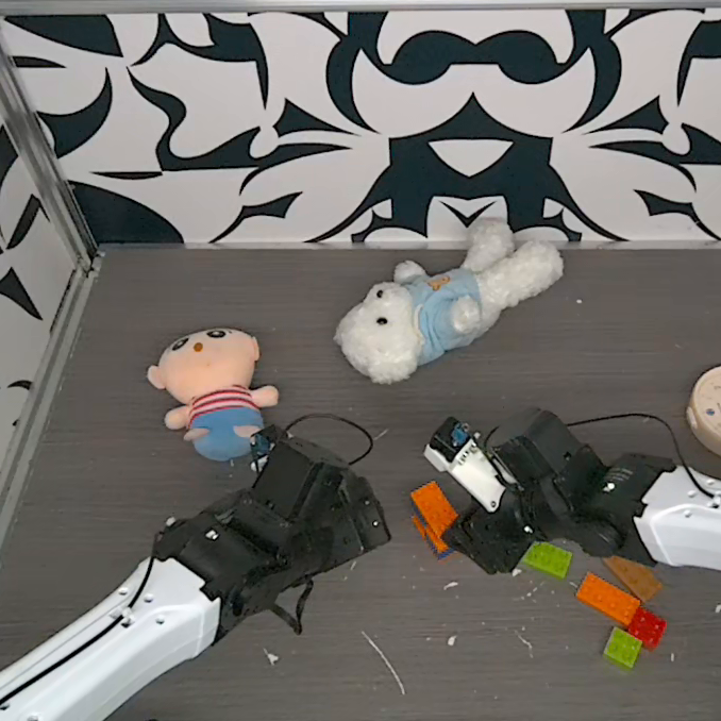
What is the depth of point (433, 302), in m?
1.030
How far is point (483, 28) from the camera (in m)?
1.011
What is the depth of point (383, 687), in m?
0.835
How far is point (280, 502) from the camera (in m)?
0.636
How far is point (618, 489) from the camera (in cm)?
64.2
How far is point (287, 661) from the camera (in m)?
0.851
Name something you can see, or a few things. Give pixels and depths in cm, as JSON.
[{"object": "lime green 2x2 lego brick", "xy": [623, 649], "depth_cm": 83.8}, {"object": "plush doll striped shirt", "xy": [213, 370], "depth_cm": 98.2}, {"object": "red 2x2 lego brick", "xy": [650, 629], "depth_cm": 85.1}, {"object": "white teddy bear blue shirt", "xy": [396, 325], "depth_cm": 102.6}]
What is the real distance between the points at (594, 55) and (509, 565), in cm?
65.1
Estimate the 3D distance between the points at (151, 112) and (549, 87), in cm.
53.5
